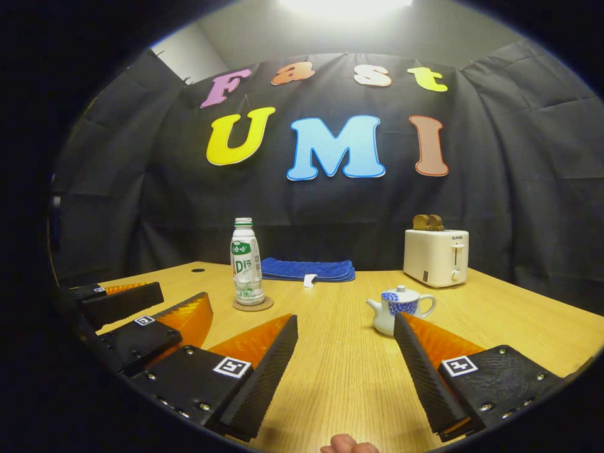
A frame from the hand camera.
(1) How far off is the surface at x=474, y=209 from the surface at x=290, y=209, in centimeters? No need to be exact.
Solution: 70 cm
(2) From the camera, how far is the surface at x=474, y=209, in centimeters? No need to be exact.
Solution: 54 cm
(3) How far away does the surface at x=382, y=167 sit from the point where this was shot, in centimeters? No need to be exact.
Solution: 64 cm
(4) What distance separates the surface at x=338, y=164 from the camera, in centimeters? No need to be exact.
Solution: 67 cm
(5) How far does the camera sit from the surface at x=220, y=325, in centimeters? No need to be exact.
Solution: 29 cm
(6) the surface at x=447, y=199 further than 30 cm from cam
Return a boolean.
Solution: true
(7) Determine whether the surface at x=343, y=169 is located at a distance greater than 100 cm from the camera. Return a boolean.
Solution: false
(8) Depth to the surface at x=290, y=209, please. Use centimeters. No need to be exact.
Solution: 72 cm
